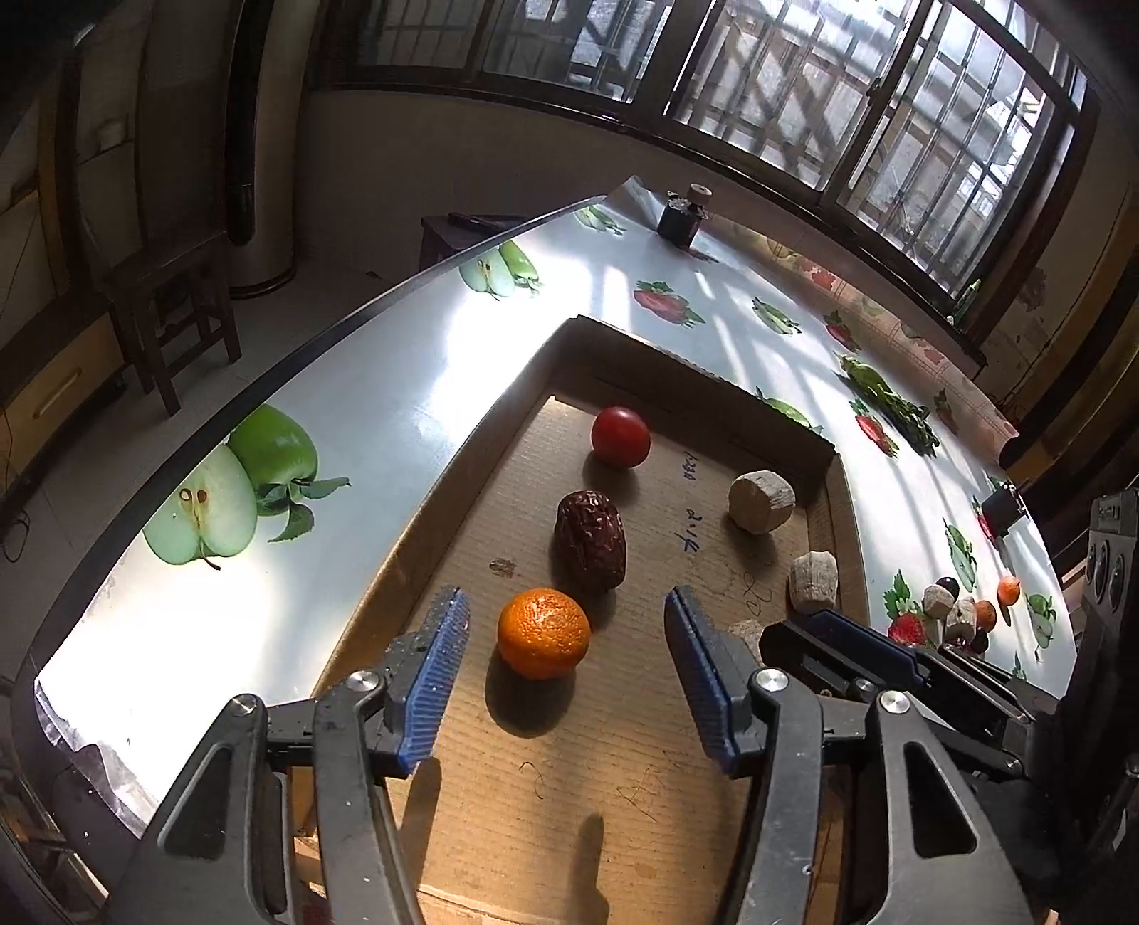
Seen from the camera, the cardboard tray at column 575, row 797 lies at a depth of 12.9 cm.
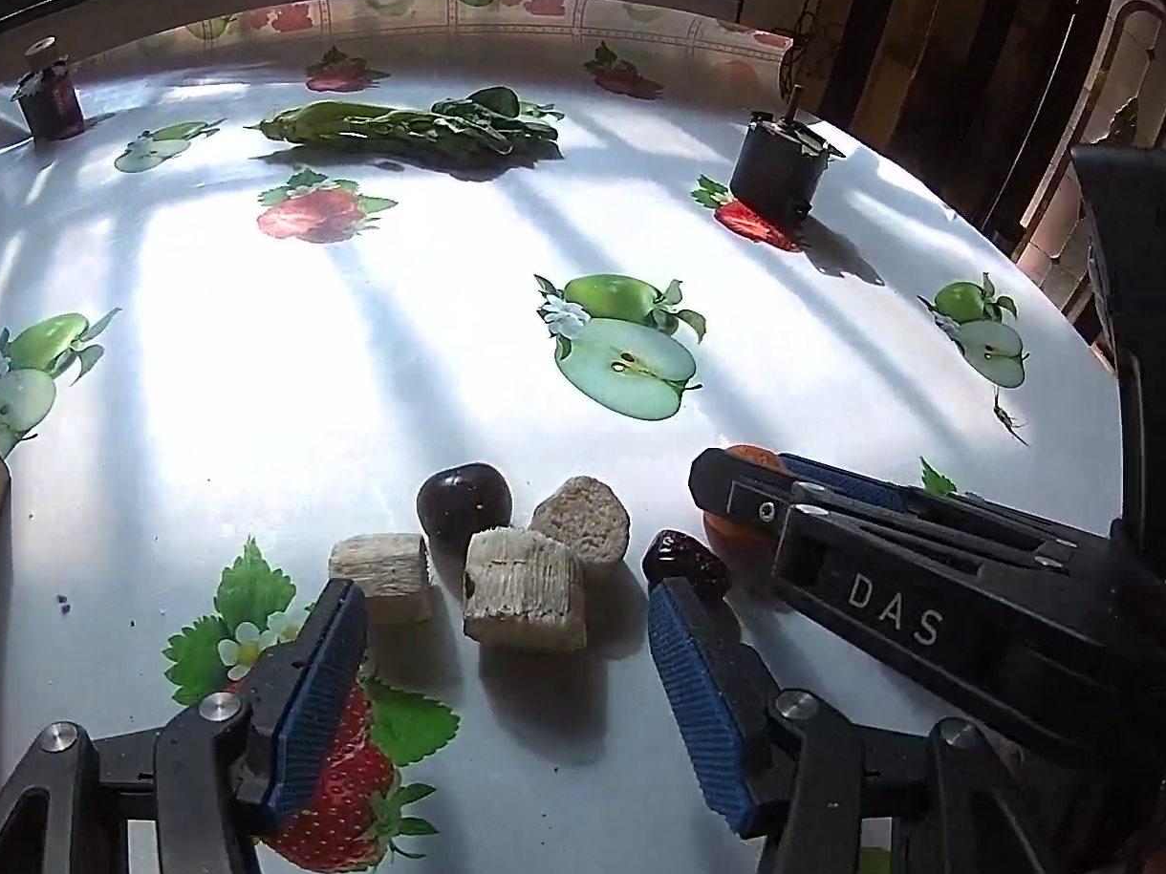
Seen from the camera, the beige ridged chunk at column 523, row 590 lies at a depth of 13.4 cm.
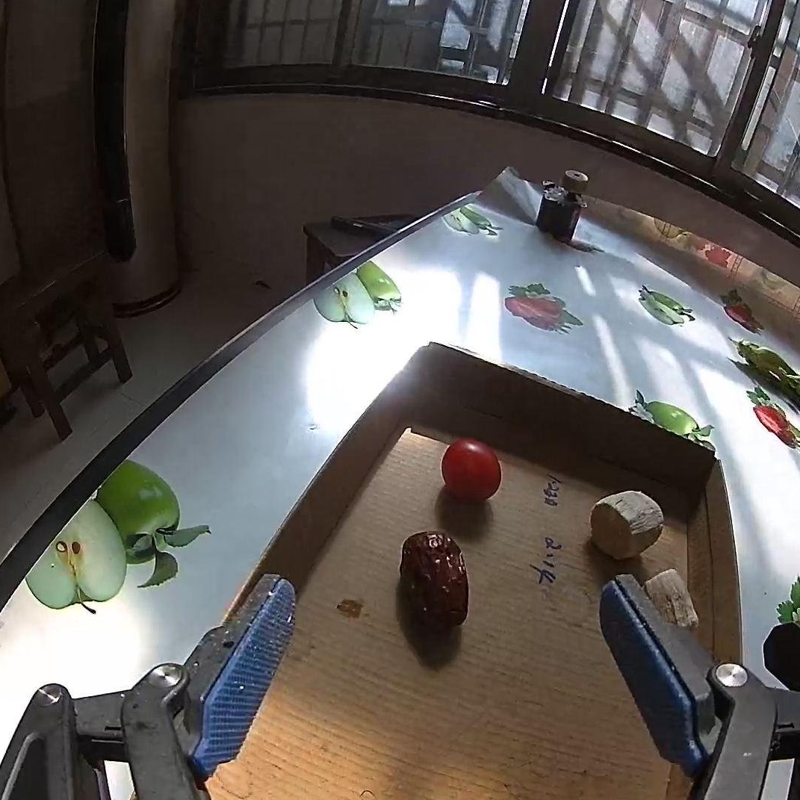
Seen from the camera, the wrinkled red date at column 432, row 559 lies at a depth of 18.9 cm.
